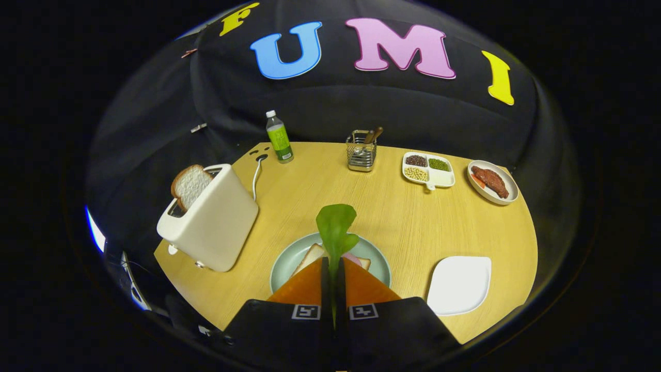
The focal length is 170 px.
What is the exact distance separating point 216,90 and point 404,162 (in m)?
1.007

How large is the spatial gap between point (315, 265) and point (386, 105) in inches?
23.73

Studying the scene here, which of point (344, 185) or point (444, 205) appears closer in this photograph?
point (444, 205)

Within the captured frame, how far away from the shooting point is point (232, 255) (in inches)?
10.80

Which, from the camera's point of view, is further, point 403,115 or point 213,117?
point 213,117

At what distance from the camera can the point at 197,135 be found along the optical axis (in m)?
0.655

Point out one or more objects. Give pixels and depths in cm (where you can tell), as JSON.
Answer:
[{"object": "bread", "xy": [310, 257], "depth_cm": 27.2}, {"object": "leafy greens", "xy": [335, 227]}]

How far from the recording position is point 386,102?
1.632 feet

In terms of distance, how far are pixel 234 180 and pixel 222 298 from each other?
287 millimetres

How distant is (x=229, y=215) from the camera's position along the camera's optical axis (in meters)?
0.279

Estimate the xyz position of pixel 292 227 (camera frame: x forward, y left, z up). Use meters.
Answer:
(0.356, 0.093, -0.086)

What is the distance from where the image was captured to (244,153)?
887mm

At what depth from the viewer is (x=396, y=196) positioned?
39.9 cm

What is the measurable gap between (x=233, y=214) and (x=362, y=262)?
0.262 m

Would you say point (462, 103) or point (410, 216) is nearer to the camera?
point (410, 216)

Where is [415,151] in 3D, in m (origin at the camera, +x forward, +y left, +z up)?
(0.552, -0.292, 0.172)

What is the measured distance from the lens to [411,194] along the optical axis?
1.301 feet

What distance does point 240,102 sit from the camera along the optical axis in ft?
2.040
